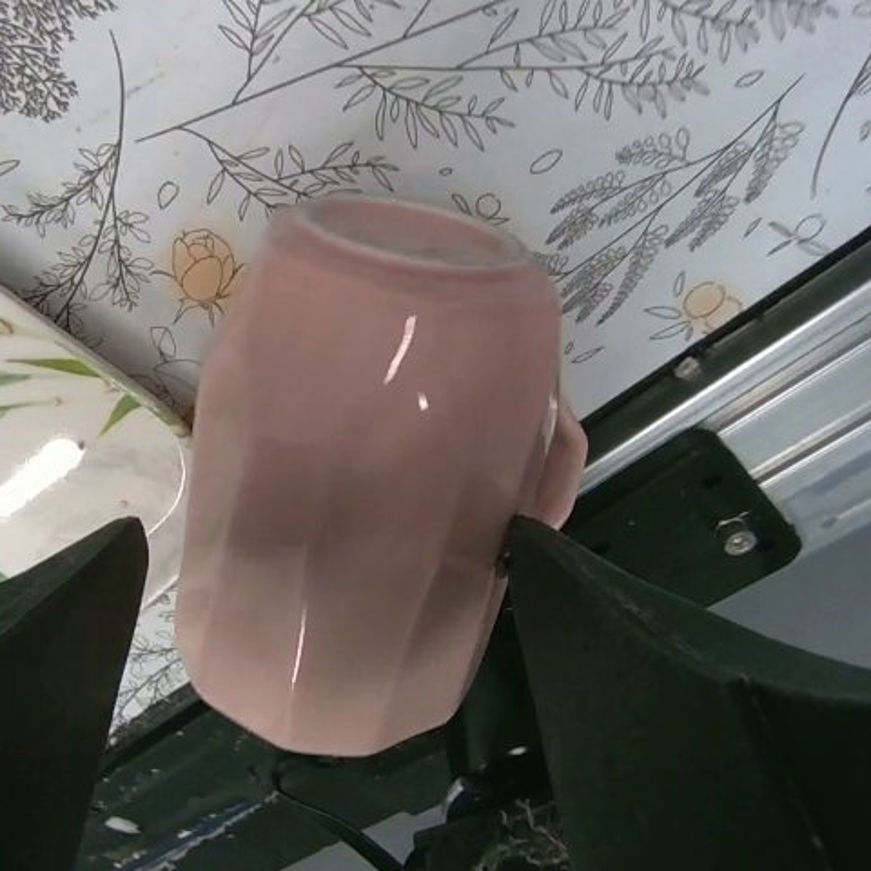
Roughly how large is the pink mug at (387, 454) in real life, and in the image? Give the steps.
Real size ≈ 12.3 cm
Edge pixels: (344, 755), (423, 205)
Size in the image = sqrt((423 - 344)^2 + (755 - 205)^2) = 556 px
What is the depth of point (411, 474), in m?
0.13
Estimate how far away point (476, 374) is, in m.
0.13
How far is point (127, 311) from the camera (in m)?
0.19
